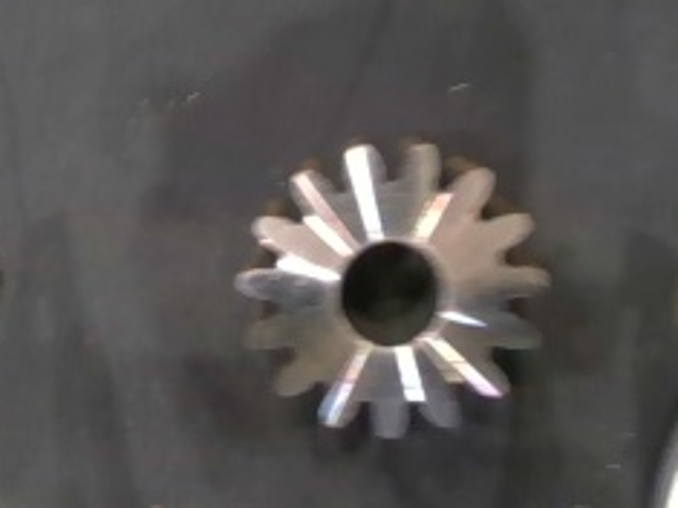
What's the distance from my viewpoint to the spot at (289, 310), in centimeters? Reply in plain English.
14.8 cm, roughly.
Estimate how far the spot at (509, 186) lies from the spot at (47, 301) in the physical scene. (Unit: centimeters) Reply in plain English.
7.9 cm or so.
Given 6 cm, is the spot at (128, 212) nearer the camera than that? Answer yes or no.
No.
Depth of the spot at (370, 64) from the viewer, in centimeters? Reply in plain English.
15.2 cm, roughly.
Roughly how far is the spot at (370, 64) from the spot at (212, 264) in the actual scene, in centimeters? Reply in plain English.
About 4.1 cm.
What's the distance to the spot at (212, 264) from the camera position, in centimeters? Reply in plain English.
Looks like 15.6 cm.
